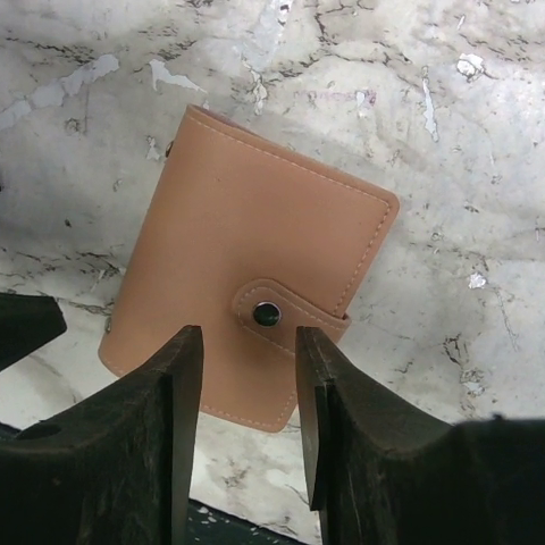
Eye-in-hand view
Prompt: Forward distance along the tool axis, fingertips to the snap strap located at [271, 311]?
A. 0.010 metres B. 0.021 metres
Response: B

